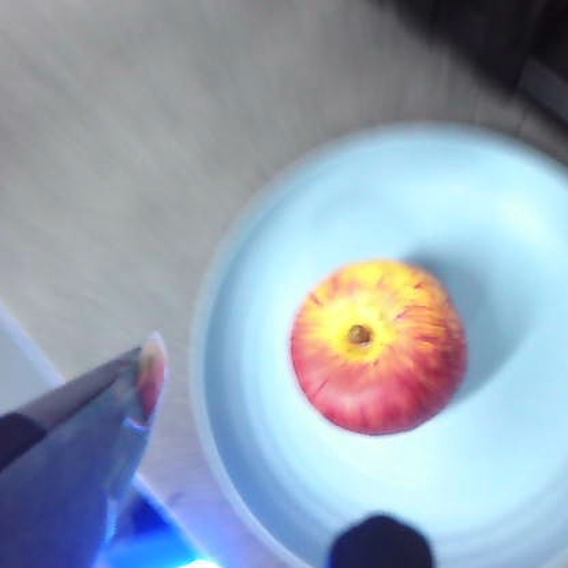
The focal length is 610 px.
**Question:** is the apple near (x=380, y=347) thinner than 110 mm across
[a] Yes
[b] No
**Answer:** a

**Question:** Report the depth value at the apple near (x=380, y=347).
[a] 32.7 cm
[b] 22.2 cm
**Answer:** b

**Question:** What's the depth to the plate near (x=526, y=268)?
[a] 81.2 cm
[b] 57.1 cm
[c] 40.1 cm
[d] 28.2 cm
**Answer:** d

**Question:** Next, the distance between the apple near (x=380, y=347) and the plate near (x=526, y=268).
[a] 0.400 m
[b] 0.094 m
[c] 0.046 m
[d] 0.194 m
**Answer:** b

